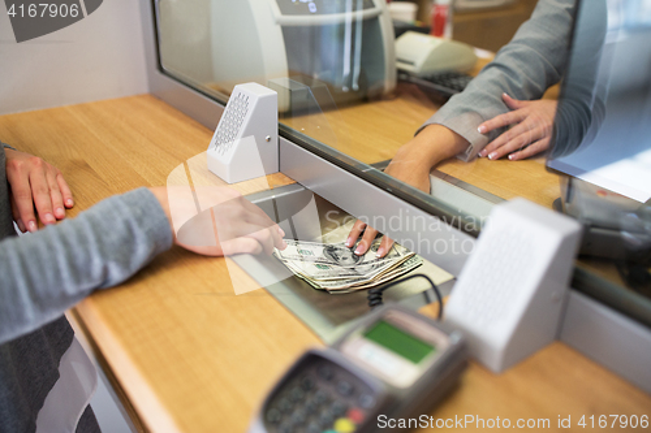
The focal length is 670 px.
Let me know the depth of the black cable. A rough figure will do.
It's 664 millimetres away.
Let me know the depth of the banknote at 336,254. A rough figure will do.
It's 751 millimetres away.
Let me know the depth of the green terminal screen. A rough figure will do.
It's 500 millimetres away.
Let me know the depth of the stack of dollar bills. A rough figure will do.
It's 732 millimetres away.
